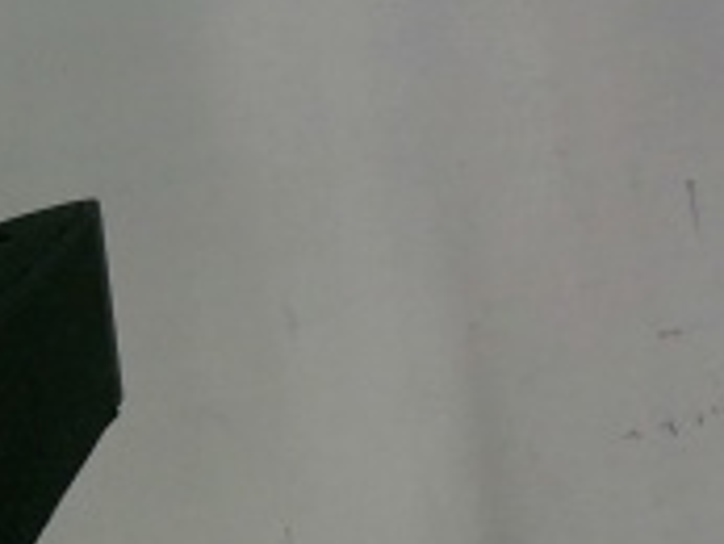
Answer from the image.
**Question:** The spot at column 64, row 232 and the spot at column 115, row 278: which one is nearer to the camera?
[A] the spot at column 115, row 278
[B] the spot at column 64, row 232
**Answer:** B

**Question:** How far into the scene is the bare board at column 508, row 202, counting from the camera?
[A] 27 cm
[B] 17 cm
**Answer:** A

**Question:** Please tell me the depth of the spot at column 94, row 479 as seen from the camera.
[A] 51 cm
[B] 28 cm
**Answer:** B

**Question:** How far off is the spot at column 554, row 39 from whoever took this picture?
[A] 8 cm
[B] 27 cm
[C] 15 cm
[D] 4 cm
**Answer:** B

